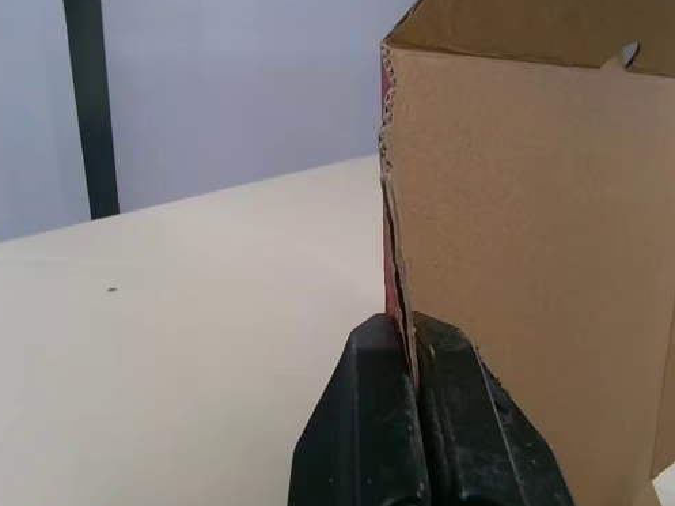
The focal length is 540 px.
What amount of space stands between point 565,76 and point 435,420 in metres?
0.11

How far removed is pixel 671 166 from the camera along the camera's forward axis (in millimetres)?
196

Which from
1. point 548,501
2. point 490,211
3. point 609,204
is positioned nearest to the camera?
point 548,501

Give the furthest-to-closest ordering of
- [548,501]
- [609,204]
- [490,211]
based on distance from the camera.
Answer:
[609,204]
[490,211]
[548,501]

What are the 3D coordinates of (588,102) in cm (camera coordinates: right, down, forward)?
(7.1, -4.3, 15.0)

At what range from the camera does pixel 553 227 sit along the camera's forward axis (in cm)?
14.8

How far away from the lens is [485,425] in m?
0.06

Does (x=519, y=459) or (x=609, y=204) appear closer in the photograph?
(x=519, y=459)

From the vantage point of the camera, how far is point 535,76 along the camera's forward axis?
0.13 m

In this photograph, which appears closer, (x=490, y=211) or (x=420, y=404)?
(x=420, y=404)

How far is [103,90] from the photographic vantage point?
0.61 m

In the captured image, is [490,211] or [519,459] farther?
[490,211]

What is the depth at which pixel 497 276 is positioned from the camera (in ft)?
0.44

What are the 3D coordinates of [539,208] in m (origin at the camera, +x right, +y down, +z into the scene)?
(0.054, -0.012, 0.142)

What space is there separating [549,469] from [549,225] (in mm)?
99

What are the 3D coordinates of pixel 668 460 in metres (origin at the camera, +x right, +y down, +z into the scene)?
(0.157, 0.098, 0.240)

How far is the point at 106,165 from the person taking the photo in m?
0.64

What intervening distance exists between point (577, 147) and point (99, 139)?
1.956 feet

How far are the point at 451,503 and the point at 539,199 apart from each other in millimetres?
104

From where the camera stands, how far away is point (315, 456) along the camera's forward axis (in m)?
0.06

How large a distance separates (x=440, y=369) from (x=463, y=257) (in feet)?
0.20

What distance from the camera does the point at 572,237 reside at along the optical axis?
0.16m
